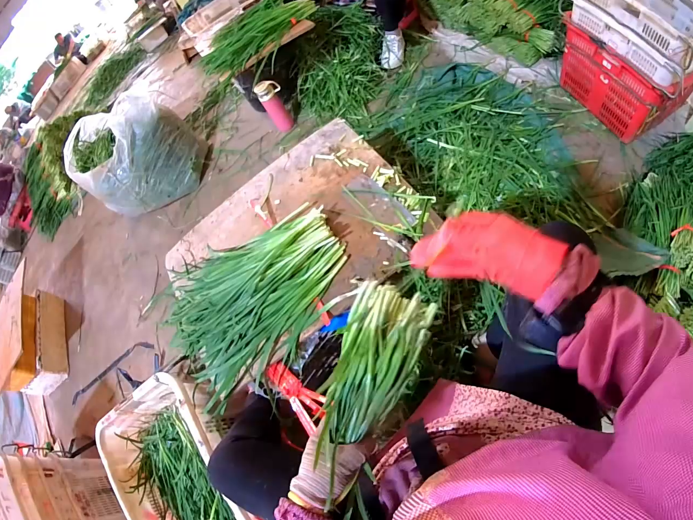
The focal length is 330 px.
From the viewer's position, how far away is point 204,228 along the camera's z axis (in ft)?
2.70

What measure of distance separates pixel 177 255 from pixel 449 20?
1549mm

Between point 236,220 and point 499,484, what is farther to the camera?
point 236,220

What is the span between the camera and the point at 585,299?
0.26m

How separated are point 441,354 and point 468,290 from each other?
0.17m

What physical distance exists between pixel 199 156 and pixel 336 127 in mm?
828

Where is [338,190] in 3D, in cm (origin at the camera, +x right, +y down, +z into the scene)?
(-1.9, -15.6, 74.0)

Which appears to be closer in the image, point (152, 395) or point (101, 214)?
point (152, 395)

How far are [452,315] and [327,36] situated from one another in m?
1.18

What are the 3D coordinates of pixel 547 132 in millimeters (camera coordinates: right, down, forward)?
(682, -460, 946)

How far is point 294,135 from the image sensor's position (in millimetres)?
1326

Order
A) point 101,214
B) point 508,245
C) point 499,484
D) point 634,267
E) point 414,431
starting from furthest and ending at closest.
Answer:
point 101,214 → point 634,267 → point 414,431 → point 508,245 → point 499,484

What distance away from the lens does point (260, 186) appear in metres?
0.82

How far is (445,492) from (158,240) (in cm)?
149.7

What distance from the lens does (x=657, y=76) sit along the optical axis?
53.7 cm

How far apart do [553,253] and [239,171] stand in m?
1.29

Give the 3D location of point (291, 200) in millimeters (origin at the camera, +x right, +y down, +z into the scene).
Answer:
(-131, -138, 769)

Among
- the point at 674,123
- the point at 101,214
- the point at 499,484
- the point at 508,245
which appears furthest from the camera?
the point at 101,214

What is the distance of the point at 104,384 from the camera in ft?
3.79

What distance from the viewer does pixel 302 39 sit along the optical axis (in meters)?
1.16

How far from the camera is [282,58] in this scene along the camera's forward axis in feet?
3.90

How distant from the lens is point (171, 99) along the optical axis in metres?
1.81

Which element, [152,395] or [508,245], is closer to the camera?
[508,245]
